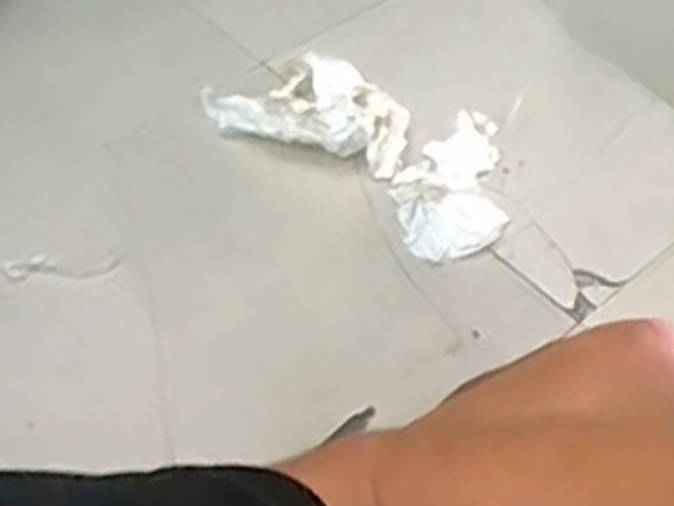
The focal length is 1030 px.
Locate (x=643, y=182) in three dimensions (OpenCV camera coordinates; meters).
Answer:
(0.411, -0.093, 1.352)

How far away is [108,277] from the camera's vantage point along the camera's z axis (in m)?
1.303

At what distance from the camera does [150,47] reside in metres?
1.549

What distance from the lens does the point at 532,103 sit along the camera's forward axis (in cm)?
145.9

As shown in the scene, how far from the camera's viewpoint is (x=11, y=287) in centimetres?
127.0

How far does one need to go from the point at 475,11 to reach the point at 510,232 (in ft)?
1.481

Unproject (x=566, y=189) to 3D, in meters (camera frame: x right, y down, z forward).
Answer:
(0.309, -0.085, 1.364)

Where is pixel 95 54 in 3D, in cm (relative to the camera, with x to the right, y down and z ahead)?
(-36.8, -30.4, 157.9)

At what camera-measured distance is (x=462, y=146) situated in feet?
4.598

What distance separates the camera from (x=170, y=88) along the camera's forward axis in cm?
147.9

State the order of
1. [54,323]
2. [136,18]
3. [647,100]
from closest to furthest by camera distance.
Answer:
[54,323] < [647,100] < [136,18]

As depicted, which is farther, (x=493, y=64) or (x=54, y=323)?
(x=493, y=64)

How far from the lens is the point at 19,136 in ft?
4.995

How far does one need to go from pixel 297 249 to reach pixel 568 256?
0.343m

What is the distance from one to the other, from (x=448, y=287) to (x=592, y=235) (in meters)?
0.200

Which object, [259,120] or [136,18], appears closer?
[259,120]

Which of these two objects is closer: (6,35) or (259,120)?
(259,120)

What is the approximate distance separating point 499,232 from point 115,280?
483 mm

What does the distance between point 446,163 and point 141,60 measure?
1.613 ft

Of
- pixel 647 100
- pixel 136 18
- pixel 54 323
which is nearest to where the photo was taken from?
pixel 54 323

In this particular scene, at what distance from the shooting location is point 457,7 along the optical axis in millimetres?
1593

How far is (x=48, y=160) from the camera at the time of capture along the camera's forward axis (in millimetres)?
1505

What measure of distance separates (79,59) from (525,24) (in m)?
0.682
